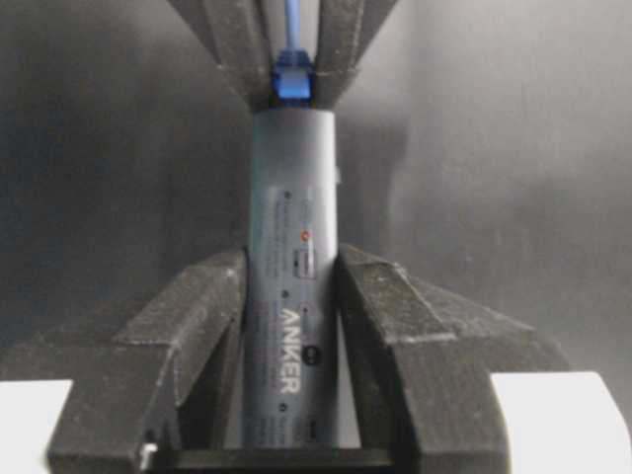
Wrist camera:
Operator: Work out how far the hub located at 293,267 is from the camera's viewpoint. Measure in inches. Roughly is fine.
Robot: 6 inches
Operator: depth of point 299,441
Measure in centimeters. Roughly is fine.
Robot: 13 centimeters
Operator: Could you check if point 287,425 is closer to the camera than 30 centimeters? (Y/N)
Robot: Y
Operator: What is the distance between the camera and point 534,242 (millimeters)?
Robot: 195 millimeters
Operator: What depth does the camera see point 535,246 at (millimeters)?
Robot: 195 millimeters
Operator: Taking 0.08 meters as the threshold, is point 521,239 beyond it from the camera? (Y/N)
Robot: Y
